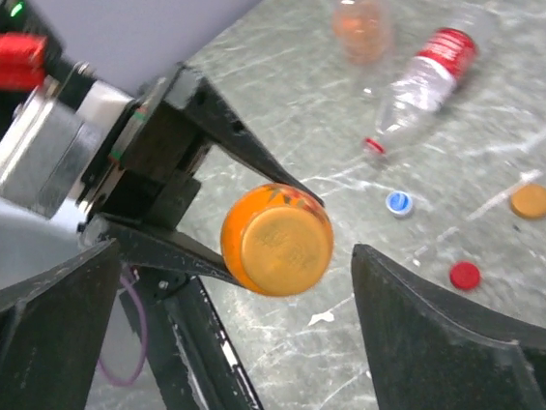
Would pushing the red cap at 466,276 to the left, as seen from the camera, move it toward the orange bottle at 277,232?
yes
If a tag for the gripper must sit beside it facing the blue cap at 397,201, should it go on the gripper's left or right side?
right
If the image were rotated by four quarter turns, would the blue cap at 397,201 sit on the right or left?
right
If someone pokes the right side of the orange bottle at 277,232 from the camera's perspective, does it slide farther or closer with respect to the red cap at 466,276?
farther
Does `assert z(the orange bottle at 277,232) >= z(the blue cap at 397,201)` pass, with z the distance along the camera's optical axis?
no
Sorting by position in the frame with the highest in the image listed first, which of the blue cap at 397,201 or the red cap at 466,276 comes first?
the blue cap
